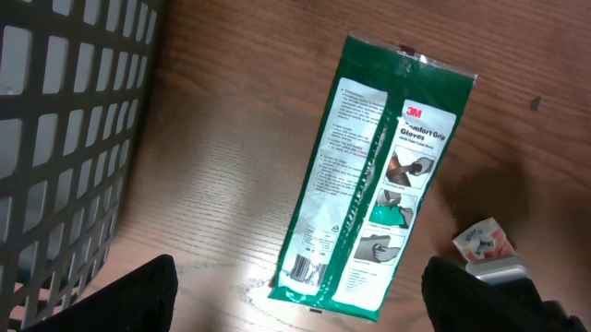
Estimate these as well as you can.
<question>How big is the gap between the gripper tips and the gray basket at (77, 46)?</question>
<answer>0.153 meters</answer>
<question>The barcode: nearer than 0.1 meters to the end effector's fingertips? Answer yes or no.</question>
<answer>No</answer>
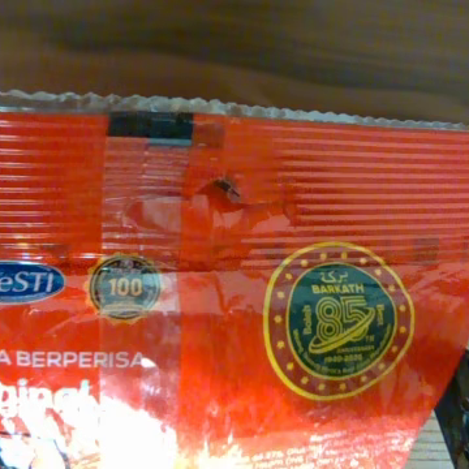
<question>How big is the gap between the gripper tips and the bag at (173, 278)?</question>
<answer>0.039 meters</answer>
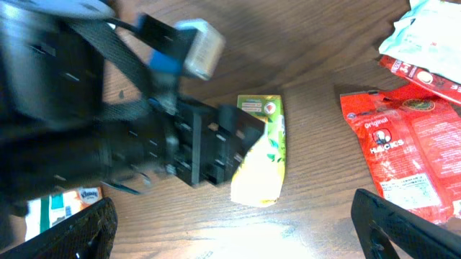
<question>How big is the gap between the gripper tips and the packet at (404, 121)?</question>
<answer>0.249 meters</answer>
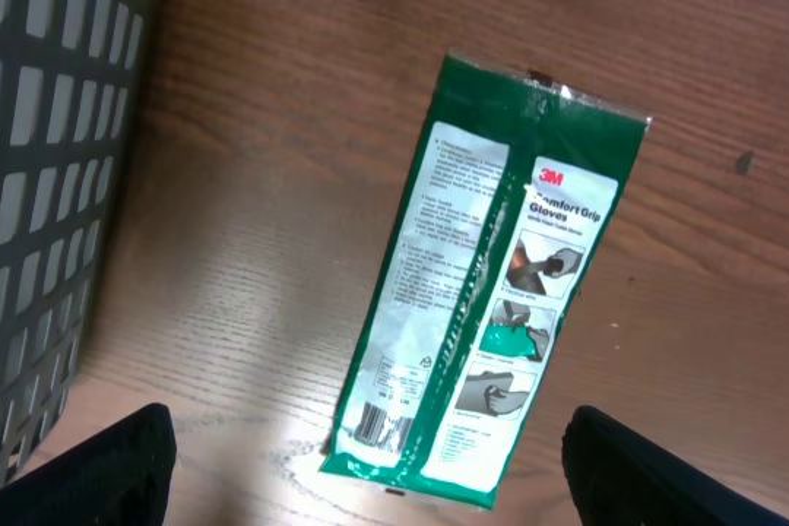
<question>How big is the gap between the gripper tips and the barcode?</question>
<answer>0.261 meters</answer>
